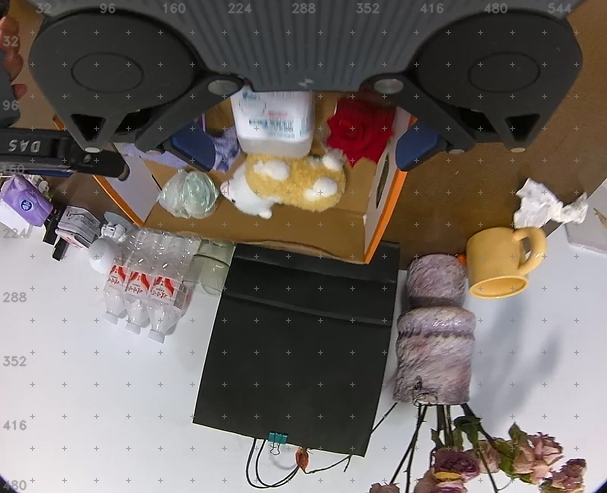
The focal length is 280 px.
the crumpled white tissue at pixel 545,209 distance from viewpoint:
251 millimeters
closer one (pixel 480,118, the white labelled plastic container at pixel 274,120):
pixel 480,118
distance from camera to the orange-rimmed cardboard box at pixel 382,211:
253 millimeters
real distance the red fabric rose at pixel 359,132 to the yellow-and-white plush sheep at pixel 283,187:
92 millimeters
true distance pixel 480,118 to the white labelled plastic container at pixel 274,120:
161 millimeters
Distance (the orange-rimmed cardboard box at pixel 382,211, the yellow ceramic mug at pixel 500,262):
204 millimeters
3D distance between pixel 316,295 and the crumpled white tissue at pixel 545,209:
338 millimeters
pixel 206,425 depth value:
318 millimeters
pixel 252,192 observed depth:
284 millimeters
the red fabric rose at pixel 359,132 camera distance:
199 millimeters
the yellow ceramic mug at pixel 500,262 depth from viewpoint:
310 millimeters
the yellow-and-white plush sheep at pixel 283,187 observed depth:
261 millimeters
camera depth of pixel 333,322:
390 millimeters
